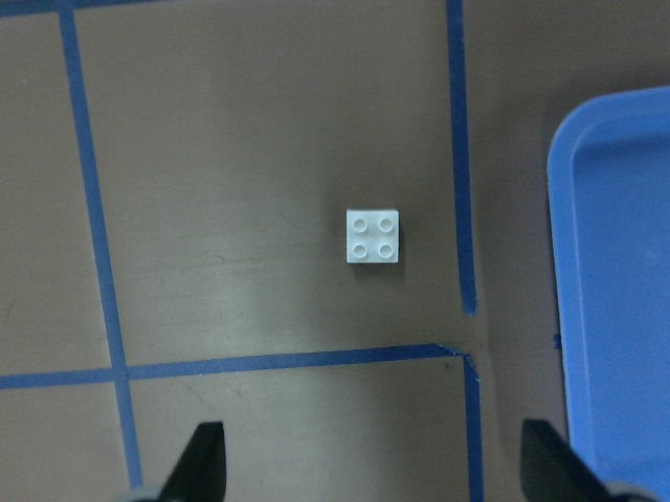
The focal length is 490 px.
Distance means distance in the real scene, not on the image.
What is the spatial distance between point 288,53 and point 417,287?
171 millimetres

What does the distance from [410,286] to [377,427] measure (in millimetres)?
103

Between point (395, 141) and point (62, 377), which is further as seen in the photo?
point (62, 377)

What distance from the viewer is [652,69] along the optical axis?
0.298 metres

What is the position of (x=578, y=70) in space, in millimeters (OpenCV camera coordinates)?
(149, -113, 299)

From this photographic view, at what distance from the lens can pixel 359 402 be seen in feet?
1.101

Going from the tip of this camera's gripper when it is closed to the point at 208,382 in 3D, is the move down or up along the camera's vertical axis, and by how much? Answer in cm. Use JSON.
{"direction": "down", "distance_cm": 3.2}

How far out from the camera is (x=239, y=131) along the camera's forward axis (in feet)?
1.021

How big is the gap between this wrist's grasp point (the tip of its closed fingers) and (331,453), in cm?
20.0

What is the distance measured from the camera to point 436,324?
1.071ft

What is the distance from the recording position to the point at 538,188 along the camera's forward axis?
0.310 metres

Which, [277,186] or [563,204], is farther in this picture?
[277,186]

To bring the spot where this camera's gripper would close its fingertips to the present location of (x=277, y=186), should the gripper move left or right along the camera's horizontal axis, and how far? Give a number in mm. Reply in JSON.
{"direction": "left", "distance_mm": 51}

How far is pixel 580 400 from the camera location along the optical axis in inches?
11.68

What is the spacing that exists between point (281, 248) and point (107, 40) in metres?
0.171

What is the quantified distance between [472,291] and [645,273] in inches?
4.38

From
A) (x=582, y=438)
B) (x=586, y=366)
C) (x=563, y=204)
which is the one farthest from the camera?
(x=586, y=366)

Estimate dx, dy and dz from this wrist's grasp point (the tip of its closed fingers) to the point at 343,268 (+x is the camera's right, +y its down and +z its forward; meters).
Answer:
(-0.008, -0.047, 0.163)

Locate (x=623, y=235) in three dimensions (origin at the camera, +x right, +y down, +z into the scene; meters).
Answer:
(0.184, -0.011, 0.311)

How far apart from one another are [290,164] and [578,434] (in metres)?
0.248

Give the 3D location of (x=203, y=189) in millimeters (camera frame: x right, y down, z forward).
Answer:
(-88, -41, 317)

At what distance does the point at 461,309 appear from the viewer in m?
0.324

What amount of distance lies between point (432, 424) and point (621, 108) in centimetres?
23.0

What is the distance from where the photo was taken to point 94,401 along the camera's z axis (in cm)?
34.0

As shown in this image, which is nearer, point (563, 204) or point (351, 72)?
point (563, 204)

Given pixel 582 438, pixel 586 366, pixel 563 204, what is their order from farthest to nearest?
pixel 586 366 > pixel 582 438 > pixel 563 204

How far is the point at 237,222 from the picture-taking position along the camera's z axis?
32.0 cm
